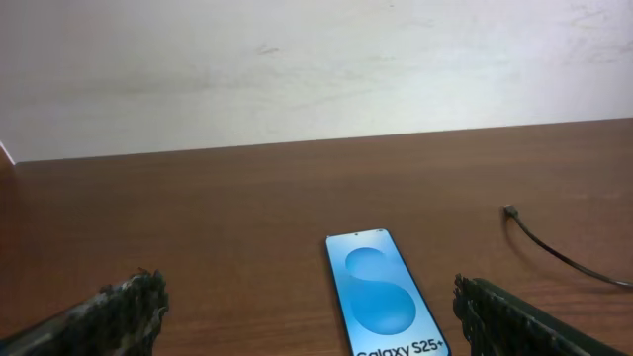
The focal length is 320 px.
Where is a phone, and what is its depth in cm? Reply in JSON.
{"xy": [392, 327], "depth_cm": 26.5}
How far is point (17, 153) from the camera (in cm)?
61.2
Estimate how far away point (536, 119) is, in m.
0.630
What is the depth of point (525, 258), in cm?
33.2
